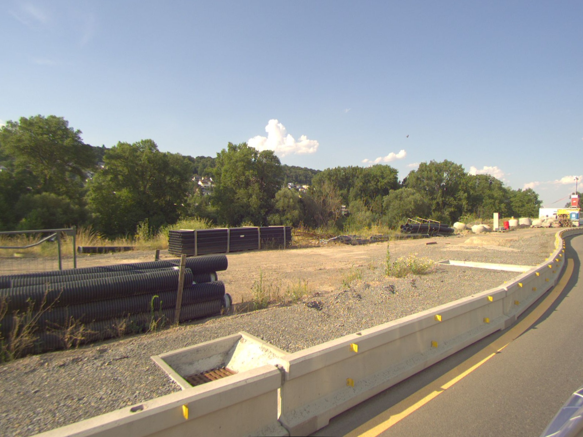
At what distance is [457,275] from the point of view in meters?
9.08

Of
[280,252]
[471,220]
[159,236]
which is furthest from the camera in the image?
[471,220]

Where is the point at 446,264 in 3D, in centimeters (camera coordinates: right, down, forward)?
(451, 130, 1053)

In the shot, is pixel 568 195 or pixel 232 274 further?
pixel 568 195

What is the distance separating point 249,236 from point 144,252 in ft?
14.9

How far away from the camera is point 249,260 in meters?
12.8

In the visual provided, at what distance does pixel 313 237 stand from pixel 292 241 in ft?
5.91

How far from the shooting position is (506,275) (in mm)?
8521

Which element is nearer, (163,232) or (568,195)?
(163,232)

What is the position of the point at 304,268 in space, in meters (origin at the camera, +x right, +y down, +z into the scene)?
(0.41, 1.49, 11.18)

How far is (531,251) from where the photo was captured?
14.5 m

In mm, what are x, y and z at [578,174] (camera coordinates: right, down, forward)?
(51899, -7684, 64905)

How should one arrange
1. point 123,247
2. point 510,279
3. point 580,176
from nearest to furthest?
1. point 510,279
2. point 123,247
3. point 580,176

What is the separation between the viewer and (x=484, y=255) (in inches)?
514

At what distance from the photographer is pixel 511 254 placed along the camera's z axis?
1354 centimetres

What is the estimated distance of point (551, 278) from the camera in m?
7.51

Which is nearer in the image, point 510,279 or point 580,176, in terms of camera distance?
point 510,279

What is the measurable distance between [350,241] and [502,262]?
10.8 m

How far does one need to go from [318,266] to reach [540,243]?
13142 millimetres

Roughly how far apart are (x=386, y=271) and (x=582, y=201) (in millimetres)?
75795

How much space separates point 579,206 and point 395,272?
73619mm

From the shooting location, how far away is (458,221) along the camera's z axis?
37.6m

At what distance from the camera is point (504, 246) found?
54.7 ft
